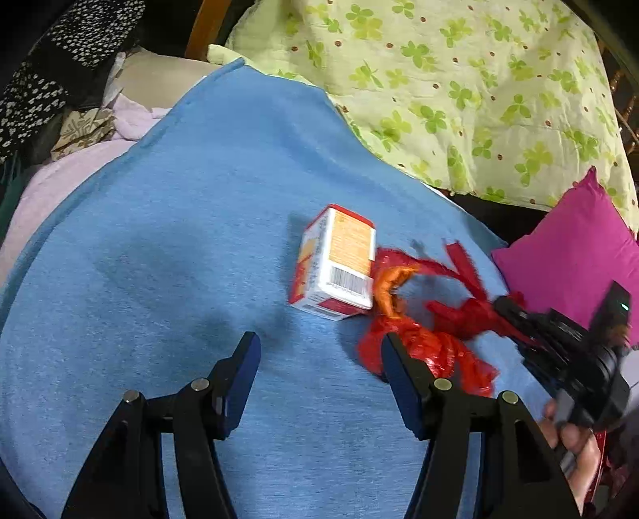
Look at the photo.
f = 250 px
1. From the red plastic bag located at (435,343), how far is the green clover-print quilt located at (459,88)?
about 84.8 cm
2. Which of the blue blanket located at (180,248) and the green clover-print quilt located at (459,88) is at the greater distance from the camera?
the green clover-print quilt
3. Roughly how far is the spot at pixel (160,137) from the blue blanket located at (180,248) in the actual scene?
about 20.9 cm
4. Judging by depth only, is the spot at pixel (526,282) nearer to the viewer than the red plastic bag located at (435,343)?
no
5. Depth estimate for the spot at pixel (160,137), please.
about 24.6 cm
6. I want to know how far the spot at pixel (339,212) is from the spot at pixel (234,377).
about 15.5 cm
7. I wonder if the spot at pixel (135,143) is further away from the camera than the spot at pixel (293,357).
yes
